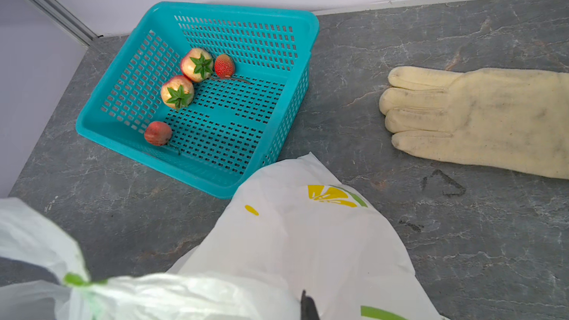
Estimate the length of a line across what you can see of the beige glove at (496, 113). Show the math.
True span ≈ 12.8 cm
Edges: (491, 165), (502, 69)
Apparent span = √((502 - 491)² + (165 - 69)²) = 97 px
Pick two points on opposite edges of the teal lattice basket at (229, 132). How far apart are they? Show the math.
True span ≈ 26.2 cm
Edges: (162, 172), (237, 6)
Apparent span = √((237 - 162)² + (172 - 6)²) = 182 px
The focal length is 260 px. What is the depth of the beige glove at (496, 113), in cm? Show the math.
Distance from the camera = focal length × true span / apparent span = 260 × 12.8 / 97 = 34.3 cm
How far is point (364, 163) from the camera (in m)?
0.367
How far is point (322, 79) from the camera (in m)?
0.439
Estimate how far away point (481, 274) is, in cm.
28.5
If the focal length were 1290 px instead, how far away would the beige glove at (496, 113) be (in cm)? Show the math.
Distance from the camera = focal length × true span / apparent span = 1290 × 12.8 / 97 = 170.2 cm
